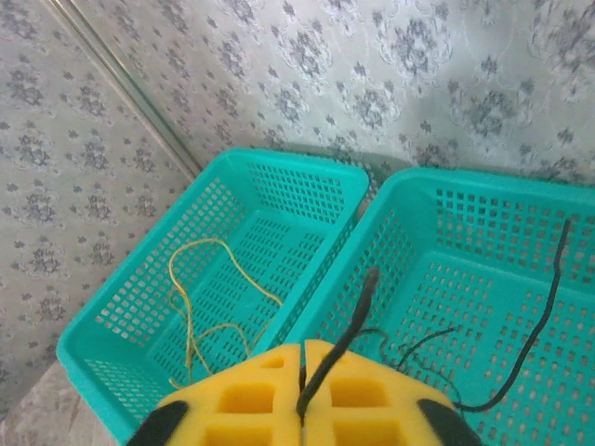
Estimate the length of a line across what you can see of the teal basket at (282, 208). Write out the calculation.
Actual size ~ 35.8 cm
Edges: (98, 415), (324, 159)
Size in the image = sqrt((324 - 98)**2 + (415 - 159)**2) = 341 px
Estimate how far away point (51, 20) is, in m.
0.512
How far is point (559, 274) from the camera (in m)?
0.344
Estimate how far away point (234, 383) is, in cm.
7.1
